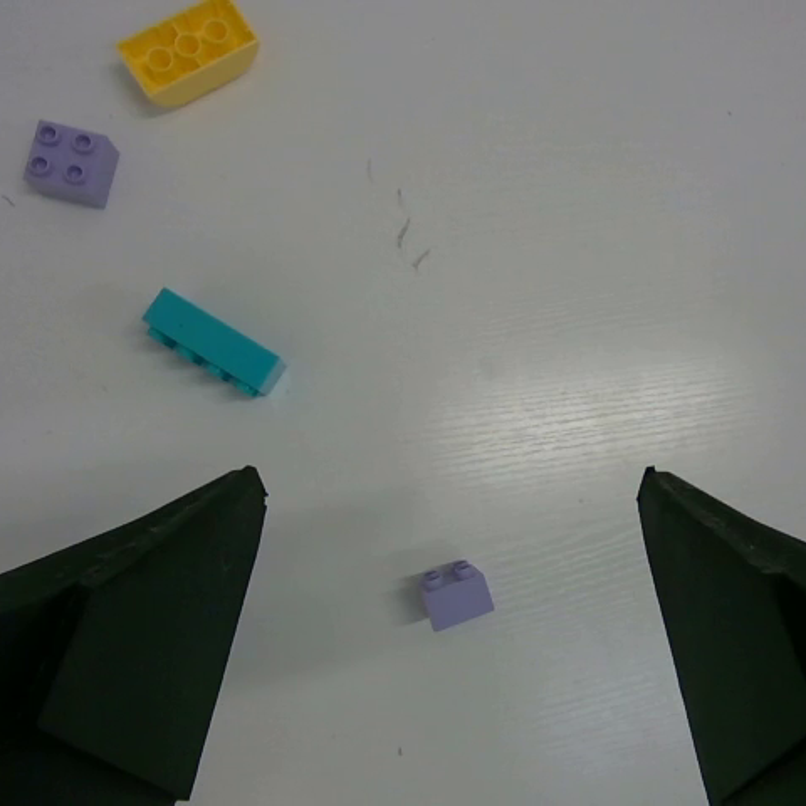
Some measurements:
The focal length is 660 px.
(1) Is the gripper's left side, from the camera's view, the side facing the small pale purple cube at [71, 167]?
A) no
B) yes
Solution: B
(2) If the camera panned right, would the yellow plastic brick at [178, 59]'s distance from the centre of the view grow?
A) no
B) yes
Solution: B
